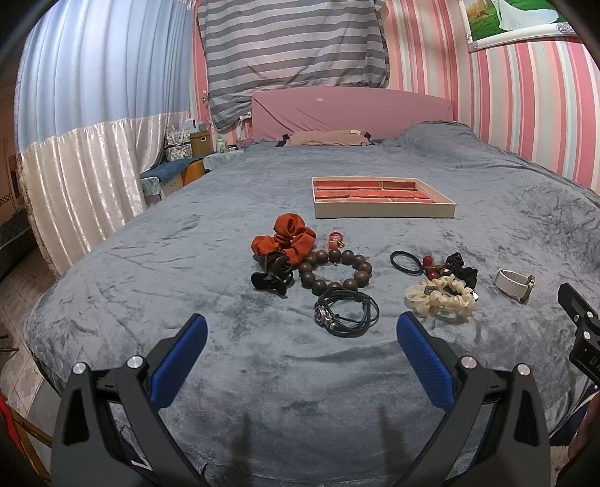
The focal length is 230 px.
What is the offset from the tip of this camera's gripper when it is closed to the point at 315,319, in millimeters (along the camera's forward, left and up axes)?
(111, -16, -45)

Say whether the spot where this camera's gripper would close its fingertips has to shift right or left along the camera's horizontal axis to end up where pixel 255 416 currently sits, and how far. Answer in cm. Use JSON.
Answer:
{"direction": "left", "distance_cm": 3.7}

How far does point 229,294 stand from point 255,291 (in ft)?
0.112

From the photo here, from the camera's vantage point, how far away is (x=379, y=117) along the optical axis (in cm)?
181.5

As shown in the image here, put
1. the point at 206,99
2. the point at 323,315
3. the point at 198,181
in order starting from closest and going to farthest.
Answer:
the point at 323,315 < the point at 198,181 < the point at 206,99

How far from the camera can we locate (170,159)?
1.865 metres

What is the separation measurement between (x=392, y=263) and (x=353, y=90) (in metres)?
2.098

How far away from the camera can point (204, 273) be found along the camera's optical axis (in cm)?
32.7

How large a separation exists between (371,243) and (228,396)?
1.017 ft

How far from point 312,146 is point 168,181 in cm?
119.8

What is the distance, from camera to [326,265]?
337 mm

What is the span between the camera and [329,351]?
202mm

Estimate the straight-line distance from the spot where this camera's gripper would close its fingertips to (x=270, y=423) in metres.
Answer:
0.112

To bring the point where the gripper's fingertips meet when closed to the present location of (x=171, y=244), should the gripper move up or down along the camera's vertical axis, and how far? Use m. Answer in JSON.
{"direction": "up", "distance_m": 0.038}

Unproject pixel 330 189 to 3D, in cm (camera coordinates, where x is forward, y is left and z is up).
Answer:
(65.6, -8.6, 16.3)

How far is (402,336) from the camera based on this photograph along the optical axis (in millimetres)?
103

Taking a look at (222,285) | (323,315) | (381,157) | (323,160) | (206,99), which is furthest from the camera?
(206,99)

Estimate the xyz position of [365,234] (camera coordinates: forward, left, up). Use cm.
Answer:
(40.4, -11.6, 2.1)

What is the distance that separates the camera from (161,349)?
72 millimetres

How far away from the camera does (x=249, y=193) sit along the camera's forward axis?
0.664 metres

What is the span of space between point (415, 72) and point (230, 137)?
2073mm

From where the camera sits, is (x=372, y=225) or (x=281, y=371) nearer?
(x=281, y=371)

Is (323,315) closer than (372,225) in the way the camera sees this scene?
Yes

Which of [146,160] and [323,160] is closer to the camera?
[323,160]

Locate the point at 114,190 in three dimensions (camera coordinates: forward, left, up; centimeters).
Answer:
(113.9, 124.5, 37.2)

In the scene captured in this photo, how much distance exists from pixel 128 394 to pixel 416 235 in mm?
443

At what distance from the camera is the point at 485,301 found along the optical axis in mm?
234
